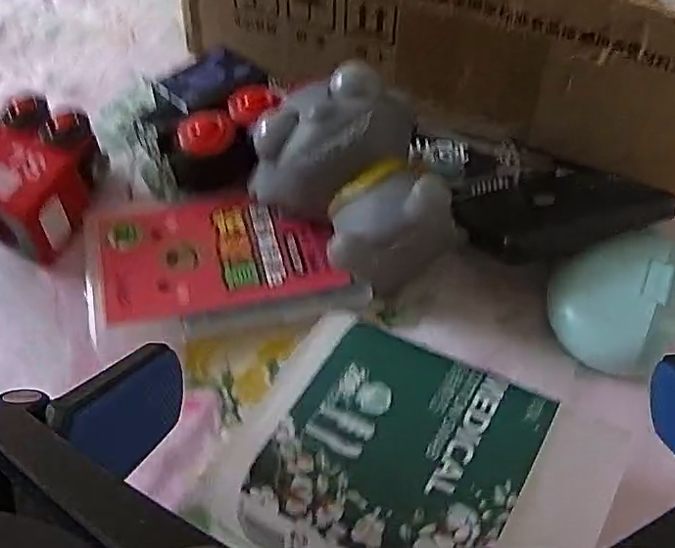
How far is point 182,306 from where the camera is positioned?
217 millimetres

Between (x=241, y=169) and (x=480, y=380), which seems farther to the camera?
(x=241, y=169)

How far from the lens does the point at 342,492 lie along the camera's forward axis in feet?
0.497

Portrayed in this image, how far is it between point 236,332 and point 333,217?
4.6 cm

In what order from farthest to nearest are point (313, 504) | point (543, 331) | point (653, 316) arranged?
point (543, 331), point (653, 316), point (313, 504)

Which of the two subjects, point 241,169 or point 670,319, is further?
point 241,169

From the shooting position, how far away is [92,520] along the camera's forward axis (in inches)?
2.68

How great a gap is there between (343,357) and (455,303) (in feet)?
0.230

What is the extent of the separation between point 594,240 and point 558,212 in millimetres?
14

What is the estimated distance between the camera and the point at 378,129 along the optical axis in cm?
21.2

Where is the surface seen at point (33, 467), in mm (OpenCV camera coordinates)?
(-35, 22, 76)

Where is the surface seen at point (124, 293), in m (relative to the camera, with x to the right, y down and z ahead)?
(-0.065, 0.007, 0.218)

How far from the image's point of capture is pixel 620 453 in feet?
0.511

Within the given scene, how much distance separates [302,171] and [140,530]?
15.6 cm

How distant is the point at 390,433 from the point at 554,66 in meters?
0.145

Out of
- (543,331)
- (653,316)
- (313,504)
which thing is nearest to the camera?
(313,504)

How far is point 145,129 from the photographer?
252 millimetres

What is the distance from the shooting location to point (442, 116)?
27.4 cm

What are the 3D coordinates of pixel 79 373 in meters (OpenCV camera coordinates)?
(-0.078, 0.031, 0.212)

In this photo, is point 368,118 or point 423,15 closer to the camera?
point 368,118

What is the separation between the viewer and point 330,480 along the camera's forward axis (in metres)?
0.153

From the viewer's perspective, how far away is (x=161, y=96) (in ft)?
0.845

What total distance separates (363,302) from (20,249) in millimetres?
119
